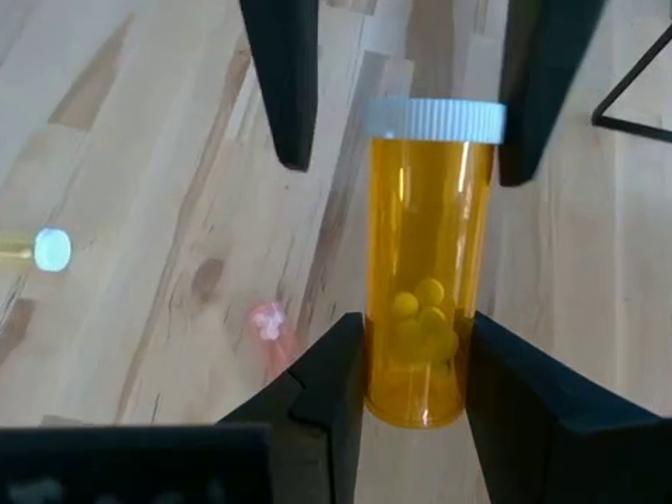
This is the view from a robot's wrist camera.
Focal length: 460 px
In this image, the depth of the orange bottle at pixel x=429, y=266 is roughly 8.6cm.
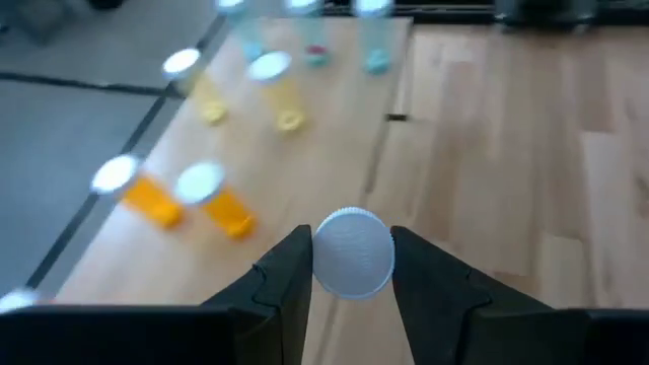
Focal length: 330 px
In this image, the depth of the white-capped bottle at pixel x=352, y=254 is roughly 9.6cm.
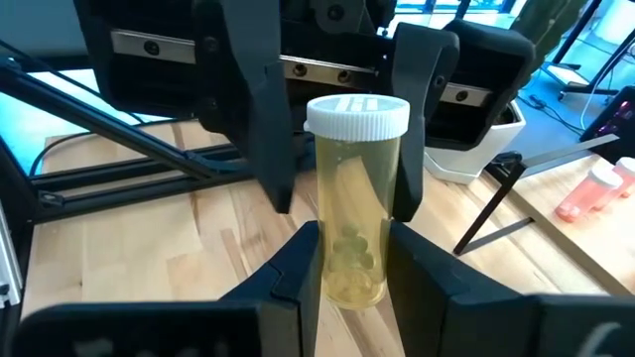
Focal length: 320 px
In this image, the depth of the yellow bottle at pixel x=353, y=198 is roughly 9.1cm.
